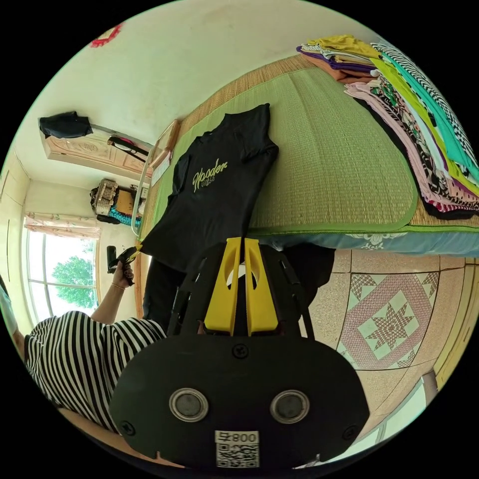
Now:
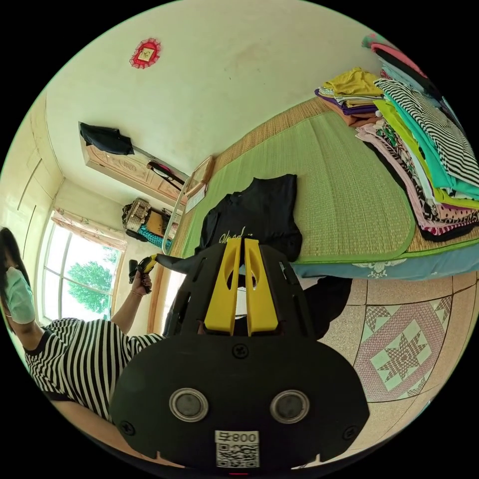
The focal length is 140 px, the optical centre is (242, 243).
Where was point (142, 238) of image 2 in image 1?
[114, 221]
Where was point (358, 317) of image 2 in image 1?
[342, 284]
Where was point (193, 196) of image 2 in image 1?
[158, 166]
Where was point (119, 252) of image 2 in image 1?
[94, 241]
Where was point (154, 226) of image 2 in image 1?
[124, 206]
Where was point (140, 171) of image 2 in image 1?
[102, 150]
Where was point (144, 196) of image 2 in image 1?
[110, 176]
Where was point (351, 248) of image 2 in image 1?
[344, 215]
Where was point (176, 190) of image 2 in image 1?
[141, 163]
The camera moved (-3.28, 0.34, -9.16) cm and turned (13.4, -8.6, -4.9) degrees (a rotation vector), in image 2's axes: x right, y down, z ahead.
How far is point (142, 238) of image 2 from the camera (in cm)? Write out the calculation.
Same point in image 1: (114, 221)
Lens distortion: too large to triangulate
Depth: about 301.4 cm
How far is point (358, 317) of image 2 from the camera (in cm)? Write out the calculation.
Same point in image 1: (342, 284)
Lens distortion: too large to triangulate
Depth: about 64.9 cm
